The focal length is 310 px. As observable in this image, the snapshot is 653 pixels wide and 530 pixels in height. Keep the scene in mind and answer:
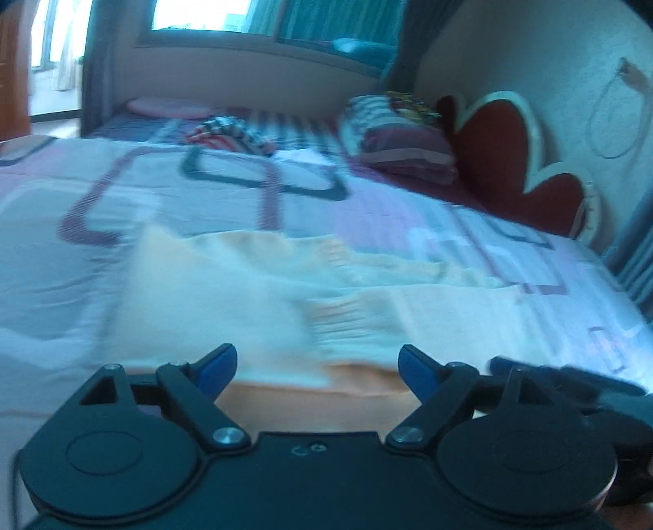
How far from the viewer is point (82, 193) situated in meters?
0.283

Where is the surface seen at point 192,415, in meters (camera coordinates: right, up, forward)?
(-0.032, -0.035, 0.066)

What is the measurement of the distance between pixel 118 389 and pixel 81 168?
421mm

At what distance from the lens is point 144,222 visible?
0.279 metres

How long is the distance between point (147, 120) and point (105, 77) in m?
0.600

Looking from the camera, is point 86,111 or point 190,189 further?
point 86,111

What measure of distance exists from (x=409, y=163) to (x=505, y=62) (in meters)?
0.960

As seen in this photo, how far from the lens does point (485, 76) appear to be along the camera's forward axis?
52.42 inches

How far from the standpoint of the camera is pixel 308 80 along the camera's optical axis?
1580 millimetres

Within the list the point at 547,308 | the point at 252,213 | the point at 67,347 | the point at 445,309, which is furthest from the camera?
the point at 547,308

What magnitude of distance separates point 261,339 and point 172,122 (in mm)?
1472

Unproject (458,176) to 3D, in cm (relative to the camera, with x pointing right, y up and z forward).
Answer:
(77.0, 55.7, 150.3)

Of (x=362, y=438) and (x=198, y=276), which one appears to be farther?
(x=198, y=276)

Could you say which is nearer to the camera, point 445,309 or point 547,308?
point 445,309

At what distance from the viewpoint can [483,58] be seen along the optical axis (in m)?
1.315

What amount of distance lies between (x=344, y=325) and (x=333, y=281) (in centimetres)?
6.0

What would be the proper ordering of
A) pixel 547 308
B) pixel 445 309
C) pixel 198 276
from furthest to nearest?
pixel 547 308 → pixel 445 309 → pixel 198 276

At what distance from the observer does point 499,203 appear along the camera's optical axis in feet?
4.010

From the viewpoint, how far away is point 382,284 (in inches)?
12.06

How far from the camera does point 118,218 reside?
0.895 ft

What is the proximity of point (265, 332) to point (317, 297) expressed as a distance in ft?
0.200

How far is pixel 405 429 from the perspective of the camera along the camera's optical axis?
2.43 inches

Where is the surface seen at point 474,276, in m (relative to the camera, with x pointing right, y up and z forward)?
(0.202, 0.000, 0.362)
